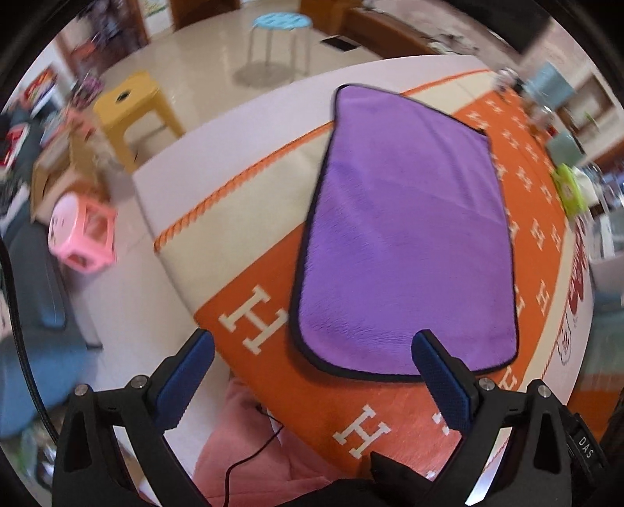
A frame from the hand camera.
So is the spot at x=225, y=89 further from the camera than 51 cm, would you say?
Yes.
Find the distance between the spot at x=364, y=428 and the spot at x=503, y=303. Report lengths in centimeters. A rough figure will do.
About 23 cm.
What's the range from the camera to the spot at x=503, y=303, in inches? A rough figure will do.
About 9 in.
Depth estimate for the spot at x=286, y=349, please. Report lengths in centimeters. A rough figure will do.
About 19 cm.
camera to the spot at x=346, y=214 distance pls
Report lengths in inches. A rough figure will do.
About 9 in.
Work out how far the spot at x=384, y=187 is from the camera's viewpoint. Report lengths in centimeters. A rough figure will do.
About 24 cm.
